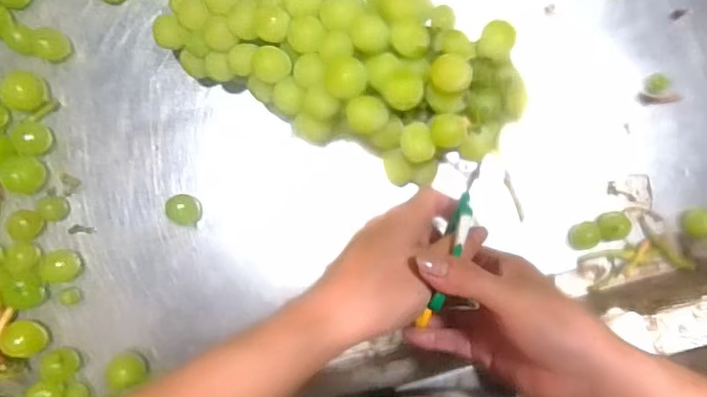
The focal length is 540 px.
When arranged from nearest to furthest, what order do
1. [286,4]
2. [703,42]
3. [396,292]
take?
1. [396,292]
2. [286,4]
3. [703,42]

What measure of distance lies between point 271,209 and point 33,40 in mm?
207

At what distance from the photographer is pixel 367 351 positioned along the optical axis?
1.437 feet

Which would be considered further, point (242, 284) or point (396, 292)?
point (242, 284)

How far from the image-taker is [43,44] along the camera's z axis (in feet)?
1.409

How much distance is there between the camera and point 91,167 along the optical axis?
45.0 centimetres

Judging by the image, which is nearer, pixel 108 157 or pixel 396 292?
pixel 396 292

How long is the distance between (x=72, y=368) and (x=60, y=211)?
0.120 meters

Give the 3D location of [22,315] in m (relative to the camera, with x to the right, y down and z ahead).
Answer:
(-0.240, 0.086, 0.442)

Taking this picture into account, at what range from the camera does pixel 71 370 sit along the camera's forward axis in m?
0.449

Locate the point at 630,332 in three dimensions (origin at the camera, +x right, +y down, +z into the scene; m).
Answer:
(0.187, 0.091, 0.345)

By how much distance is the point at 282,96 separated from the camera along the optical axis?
0.380m

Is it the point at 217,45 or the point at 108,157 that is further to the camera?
the point at 108,157

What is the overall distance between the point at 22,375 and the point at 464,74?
39.1 cm

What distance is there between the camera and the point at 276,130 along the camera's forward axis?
1.462 feet

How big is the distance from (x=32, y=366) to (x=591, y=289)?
1.426ft

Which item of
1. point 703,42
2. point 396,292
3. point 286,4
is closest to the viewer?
point 396,292

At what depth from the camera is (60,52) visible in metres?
0.437

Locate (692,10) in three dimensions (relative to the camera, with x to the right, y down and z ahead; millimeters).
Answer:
(291, -162, 428)

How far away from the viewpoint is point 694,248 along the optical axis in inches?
16.13

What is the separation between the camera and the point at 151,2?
443 mm

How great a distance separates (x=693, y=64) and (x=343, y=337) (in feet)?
1.254

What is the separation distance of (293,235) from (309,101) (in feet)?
0.426
